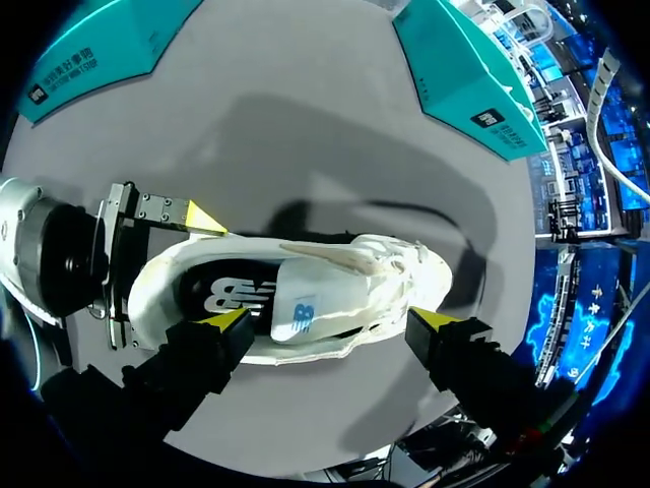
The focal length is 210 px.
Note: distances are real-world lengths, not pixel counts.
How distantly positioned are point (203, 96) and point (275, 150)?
0.379 ft

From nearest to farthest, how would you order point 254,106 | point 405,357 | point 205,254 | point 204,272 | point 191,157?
point 205,254 → point 204,272 → point 191,157 → point 254,106 → point 405,357

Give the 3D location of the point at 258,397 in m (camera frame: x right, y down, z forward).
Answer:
(-0.081, 0.185, 0.184)

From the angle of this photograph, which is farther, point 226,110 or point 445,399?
point 445,399

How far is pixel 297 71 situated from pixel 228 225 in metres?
0.207

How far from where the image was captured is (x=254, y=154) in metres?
0.197

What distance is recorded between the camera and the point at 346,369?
22.4 cm

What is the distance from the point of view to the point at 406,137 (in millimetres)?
270

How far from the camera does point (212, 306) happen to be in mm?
140

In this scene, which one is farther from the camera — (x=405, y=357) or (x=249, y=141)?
(x=405, y=357)

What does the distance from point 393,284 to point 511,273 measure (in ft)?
1.594

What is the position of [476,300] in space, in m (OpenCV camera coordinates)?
(0.279, 0.125, 0.326)

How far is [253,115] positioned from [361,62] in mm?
196

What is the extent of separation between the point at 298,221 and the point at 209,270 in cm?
9.9

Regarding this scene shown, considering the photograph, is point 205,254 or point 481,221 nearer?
point 205,254

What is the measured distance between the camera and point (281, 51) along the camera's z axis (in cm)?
20.8

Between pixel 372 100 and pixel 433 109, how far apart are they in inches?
4.29

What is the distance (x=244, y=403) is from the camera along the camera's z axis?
177 millimetres

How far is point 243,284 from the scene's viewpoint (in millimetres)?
152

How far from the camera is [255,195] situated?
7.77 inches

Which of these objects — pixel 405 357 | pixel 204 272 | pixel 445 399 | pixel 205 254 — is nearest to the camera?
pixel 205 254

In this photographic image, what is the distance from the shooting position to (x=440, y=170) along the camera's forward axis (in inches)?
11.49

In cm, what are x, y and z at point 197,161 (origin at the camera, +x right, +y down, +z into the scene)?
(-13.1, -7.3, 17.6)
